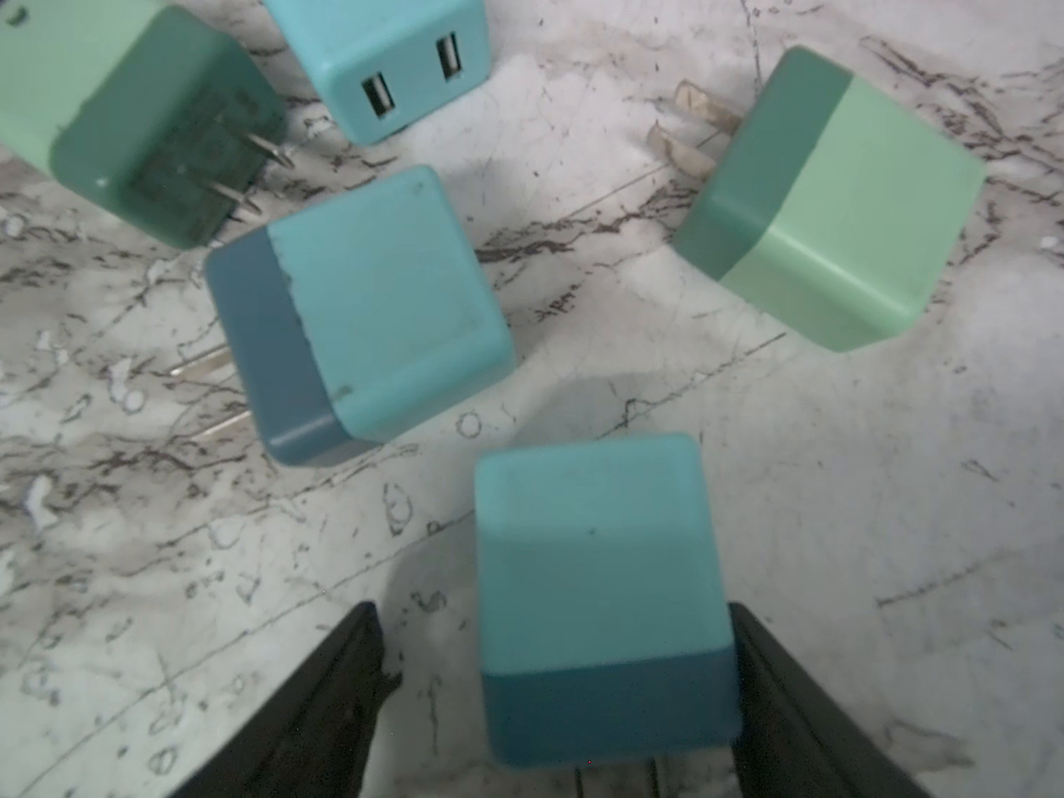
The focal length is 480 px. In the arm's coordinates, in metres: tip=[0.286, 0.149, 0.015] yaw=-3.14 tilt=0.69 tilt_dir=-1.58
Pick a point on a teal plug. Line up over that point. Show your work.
Teal plug: at (602, 580)
Spot straight below the gripper: (550, 632)
Offset right in the picture ≈ 0.008 m
Offset up in the picture ≈ 0.013 m
Picture right, in the arm's axes = (cos(yaw), sin(yaw)) = (cos(-3.14), sin(-3.14)) = (-1.000, -0.002)
Picture up, in the arm's axes = (-sin(yaw), cos(yaw)) = (0.002, -1.000)
Move = offset right × picture right + offset up × picture up = 0.008 × (-1.000, -0.002) + 0.013 × (0.002, -1.000) = (-0.008, -0.013) m
Target = tip + move = (0.286, 0.149) + (-0.008, -0.013) = (0.278, 0.136) m
Length of the move = √((-0.008)² + (-0.013)²) = 0.015 m
Lined up already (within 0.02 m)? 0.015 < 0.02, so yes
